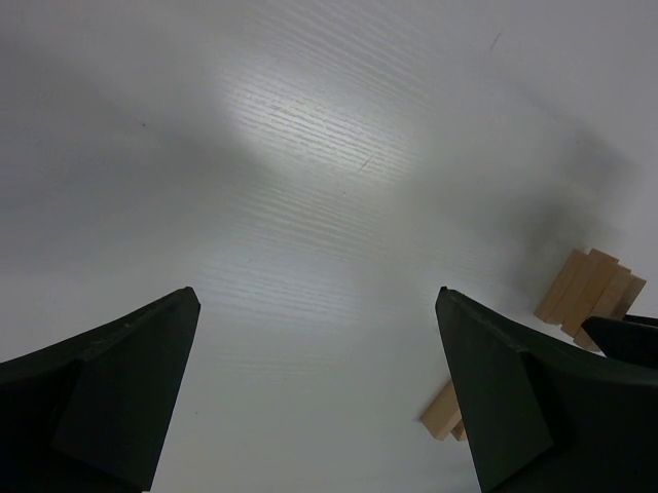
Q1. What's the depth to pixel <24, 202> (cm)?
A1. 18.6 cm.

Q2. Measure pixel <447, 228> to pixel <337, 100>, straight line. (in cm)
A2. 13.0 cm.

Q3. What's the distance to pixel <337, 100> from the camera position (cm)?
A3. 22.6 cm.

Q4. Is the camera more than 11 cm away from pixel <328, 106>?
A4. Yes.

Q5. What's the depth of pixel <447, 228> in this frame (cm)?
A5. 30.0 cm.

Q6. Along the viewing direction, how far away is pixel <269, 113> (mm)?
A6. 214 mm.

